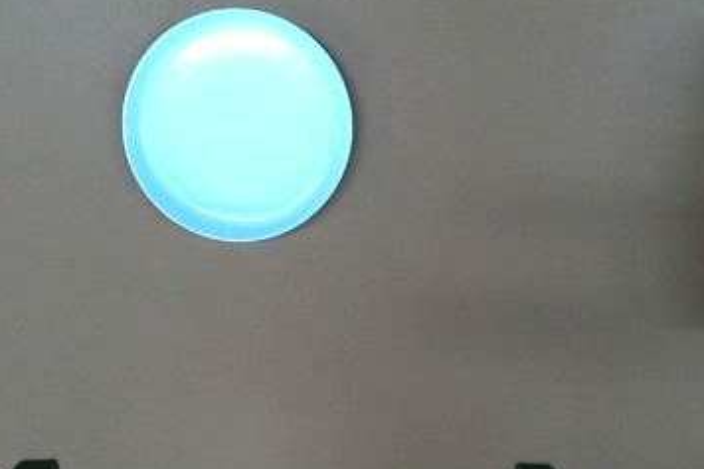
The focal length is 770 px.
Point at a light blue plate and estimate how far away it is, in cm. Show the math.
Location: (238, 127)
Opposite edges: (237, 8), (237, 240)
Size in the image = 240 - 8 = 232 px
Physical size ≈ 18.4 cm
Distance from the camera = focal length · physical size / size in the image = 770 · 18.4 / 232 = 61.1 cm
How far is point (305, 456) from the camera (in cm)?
67.3
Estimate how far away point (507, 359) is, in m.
0.649
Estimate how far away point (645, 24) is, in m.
0.597
